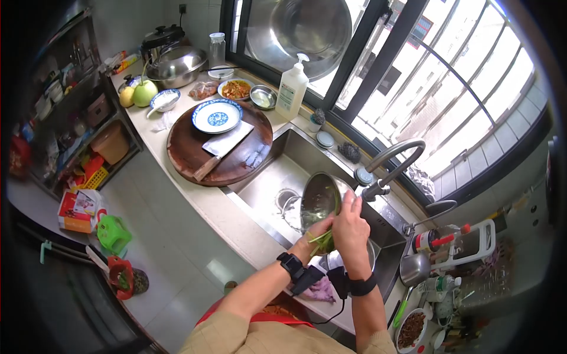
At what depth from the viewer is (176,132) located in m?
0.553

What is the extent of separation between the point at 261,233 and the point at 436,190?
0.877 meters

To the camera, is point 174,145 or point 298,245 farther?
point 174,145

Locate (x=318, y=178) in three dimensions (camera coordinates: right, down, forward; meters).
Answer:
(0.112, -0.015, 0.564)

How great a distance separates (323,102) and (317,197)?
15.31 inches

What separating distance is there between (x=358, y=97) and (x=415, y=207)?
1.721 ft

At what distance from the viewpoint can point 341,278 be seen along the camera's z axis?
0.331 m

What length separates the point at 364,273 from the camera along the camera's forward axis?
28.8cm

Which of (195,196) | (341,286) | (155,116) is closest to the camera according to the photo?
(341,286)

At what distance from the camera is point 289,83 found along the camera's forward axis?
22.93 inches

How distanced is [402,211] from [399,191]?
8.9 centimetres

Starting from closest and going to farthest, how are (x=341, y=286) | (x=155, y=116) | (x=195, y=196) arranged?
(x=341, y=286) < (x=195, y=196) < (x=155, y=116)

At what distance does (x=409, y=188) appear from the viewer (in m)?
0.641

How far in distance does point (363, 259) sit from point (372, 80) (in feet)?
1.912

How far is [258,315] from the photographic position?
15.72 inches

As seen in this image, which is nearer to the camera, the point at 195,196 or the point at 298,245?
the point at 298,245

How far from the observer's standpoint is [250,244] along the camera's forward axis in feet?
1.605

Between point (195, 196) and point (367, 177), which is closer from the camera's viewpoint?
point (195, 196)

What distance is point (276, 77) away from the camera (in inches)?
30.17

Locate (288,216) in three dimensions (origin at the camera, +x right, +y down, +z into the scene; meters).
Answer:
(0.019, 0.111, 0.589)

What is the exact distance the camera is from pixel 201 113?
587 millimetres

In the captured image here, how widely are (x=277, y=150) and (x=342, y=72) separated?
45.0 centimetres

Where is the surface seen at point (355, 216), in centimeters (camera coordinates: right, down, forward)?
(14.4, 6.6, 33.9)
